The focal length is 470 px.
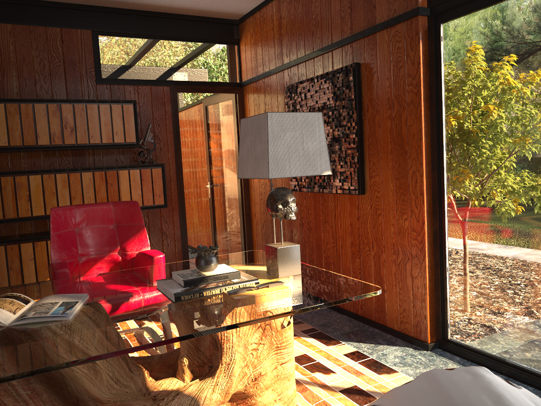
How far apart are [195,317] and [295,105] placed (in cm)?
244

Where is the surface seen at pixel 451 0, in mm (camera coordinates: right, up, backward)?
(966, 1078, -2493)

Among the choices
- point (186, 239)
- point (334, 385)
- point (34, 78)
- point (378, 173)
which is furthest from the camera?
point (186, 239)

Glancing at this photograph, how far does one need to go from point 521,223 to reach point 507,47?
85cm

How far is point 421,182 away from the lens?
2.72 meters

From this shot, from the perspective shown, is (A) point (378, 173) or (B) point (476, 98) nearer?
(B) point (476, 98)

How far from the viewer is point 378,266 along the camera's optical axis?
10.2 feet

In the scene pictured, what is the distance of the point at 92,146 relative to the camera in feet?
12.5

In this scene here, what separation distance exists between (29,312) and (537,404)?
1666 millimetres

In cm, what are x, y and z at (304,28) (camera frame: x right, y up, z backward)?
(26, 136, -364)

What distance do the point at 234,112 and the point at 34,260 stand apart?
90.9 inches

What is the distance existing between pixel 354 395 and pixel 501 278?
958 millimetres

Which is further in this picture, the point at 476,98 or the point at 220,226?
the point at 220,226

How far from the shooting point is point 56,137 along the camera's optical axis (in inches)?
144

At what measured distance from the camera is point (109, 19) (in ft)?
13.4

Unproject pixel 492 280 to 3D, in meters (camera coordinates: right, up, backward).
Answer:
(1.16, -0.40, -2.45)

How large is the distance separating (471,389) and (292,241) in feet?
9.58

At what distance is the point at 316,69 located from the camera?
3.54 metres

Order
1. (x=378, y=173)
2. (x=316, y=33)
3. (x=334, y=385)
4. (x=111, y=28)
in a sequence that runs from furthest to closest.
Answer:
(x=111, y=28) > (x=316, y=33) > (x=378, y=173) > (x=334, y=385)

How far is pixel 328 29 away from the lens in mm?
3370

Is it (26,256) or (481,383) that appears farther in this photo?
(26,256)

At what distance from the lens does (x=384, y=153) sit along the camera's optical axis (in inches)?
117

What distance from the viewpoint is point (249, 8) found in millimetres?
4312
